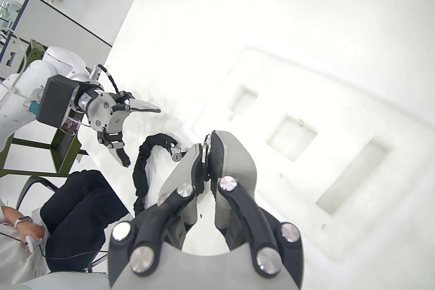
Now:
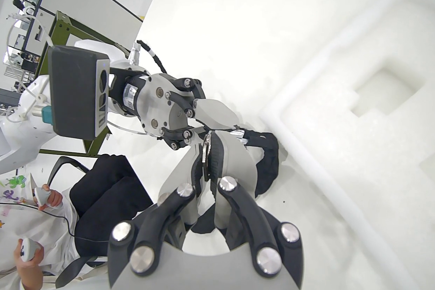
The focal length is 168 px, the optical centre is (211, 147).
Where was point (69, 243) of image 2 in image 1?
[40, 260]
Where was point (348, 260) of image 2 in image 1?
hidden
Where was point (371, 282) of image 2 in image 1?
hidden
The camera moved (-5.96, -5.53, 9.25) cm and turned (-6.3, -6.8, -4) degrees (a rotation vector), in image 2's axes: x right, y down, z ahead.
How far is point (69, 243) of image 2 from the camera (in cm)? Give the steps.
Match in image 1: (40, 260)
Lens distortion: too large to triangulate
Depth ~ 64.7 cm
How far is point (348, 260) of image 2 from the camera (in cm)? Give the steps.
Match in image 1: hidden, so can't triangulate
Depth ~ 17.1 cm
